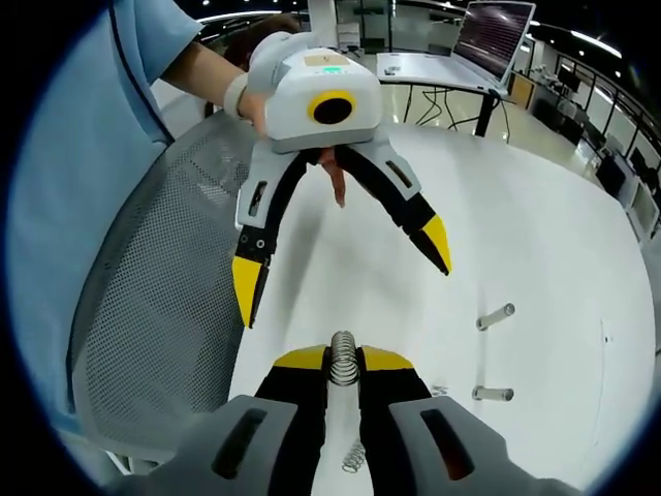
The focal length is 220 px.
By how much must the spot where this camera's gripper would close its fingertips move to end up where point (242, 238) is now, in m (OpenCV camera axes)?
(-0.069, -0.071, 0.009)

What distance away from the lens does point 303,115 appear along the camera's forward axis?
104mm

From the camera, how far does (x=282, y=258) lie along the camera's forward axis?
26.6cm

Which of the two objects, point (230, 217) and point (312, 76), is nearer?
point (312, 76)

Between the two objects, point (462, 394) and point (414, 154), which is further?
point (414, 154)

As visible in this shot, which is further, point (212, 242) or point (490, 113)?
point (490, 113)

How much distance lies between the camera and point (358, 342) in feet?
0.678

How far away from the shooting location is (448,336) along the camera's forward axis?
19.8 centimetres

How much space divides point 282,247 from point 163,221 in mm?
154

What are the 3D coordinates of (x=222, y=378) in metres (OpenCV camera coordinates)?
(-0.150, 0.162, 0.218)

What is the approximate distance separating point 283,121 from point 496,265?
0.282 metres

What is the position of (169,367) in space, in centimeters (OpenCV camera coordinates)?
(-19.0, 12.8, 16.4)

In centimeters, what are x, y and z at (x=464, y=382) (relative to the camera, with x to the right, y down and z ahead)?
(12.8, 13.4, 16.9)

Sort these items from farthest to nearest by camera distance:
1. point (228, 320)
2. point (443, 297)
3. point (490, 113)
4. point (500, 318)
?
point (490, 113) > point (228, 320) > point (443, 297) > point (500, 318)

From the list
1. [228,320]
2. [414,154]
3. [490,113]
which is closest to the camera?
[228,320]

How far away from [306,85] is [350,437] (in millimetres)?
271

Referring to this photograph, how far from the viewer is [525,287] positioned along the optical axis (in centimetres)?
21.0

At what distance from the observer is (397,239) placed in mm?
266

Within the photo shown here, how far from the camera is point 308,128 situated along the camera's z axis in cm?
11.6

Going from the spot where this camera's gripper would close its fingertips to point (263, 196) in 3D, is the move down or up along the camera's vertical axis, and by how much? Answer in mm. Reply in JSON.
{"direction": "up", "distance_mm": 100}

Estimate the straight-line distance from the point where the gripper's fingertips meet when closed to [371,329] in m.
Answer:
0.093

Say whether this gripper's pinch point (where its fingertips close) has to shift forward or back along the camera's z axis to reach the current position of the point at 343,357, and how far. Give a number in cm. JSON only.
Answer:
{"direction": "back", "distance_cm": 1.9}

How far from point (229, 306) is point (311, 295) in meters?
0.112

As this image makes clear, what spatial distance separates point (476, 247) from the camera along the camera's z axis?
249 millimetres

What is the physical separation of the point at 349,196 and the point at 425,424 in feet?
0.973

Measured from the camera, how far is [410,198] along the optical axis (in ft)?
0.507

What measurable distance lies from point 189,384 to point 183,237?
17.5 centimetres
